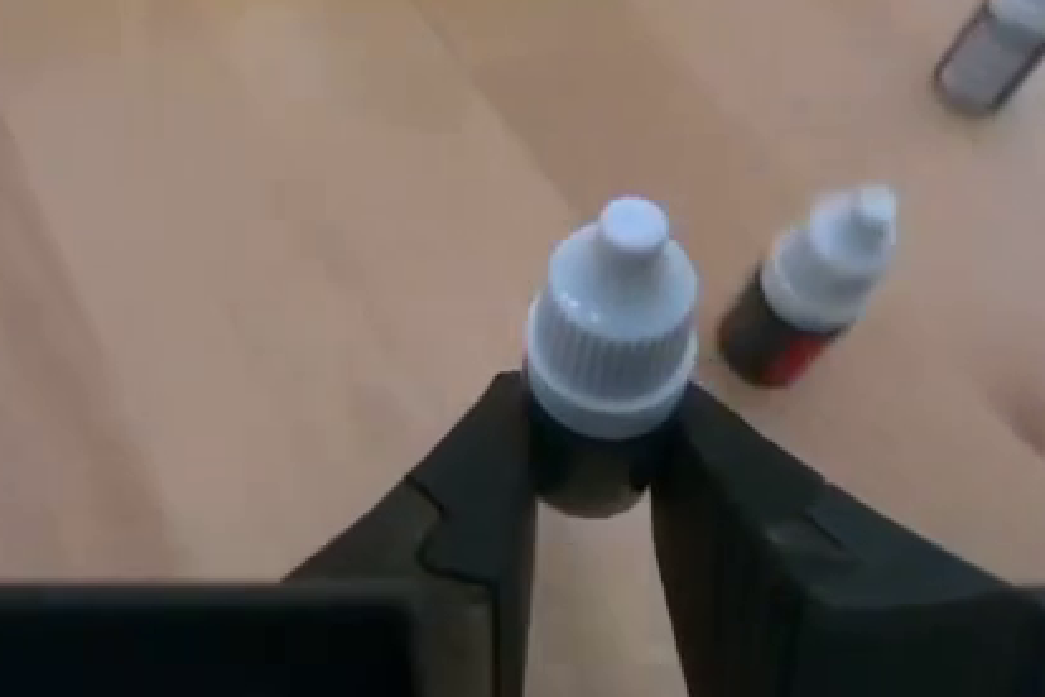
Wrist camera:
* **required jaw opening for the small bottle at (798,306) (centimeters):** 1.6
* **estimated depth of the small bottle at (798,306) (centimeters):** 12.6
